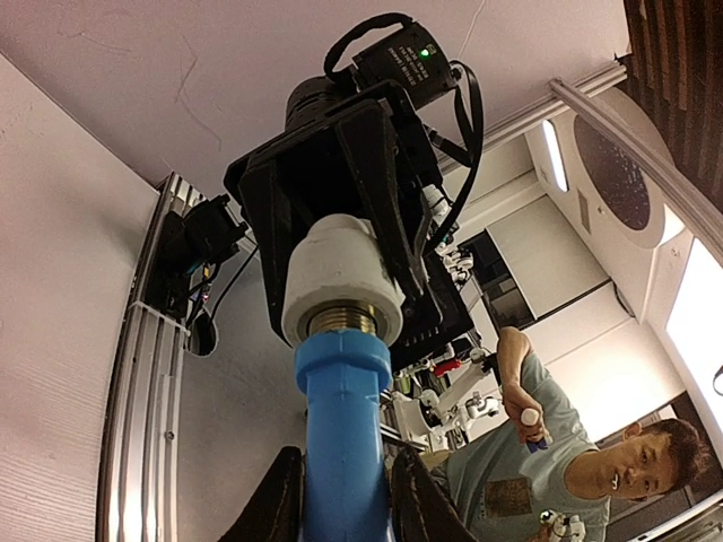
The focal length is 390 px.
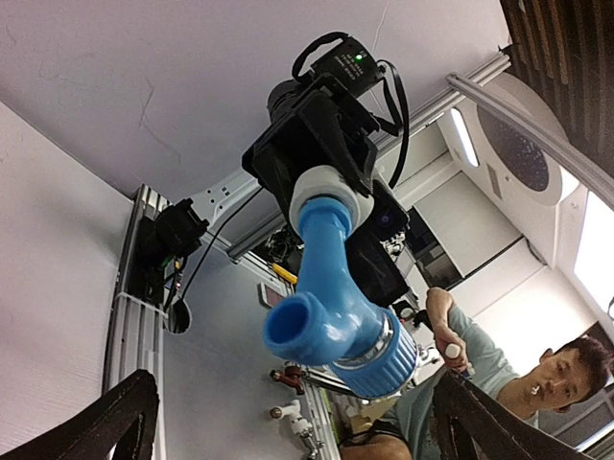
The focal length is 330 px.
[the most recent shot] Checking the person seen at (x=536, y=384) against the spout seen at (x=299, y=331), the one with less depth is the spout.
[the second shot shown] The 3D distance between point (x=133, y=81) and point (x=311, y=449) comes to 846 mm.
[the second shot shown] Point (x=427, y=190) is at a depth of 5458 mm.
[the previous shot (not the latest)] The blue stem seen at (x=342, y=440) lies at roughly 80 mm from the camera.
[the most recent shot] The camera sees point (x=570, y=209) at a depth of 2607 mm.
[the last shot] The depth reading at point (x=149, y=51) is 502 mm.
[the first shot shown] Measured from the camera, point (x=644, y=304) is 3439 mm away.
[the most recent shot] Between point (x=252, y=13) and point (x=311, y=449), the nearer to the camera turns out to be point (x=252, y=13).
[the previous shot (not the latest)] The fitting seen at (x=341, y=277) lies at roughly 109 mm from the camera.
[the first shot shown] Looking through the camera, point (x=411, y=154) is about 181 mm away.
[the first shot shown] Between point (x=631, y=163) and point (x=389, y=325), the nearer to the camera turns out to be point (x=389, y=325).
